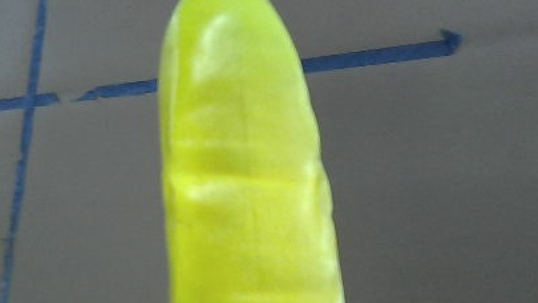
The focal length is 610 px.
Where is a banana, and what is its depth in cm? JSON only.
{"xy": [257, 301], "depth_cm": 11.5}
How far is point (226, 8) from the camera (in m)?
0.129
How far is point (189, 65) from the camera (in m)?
0.126
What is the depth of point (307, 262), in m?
0.119
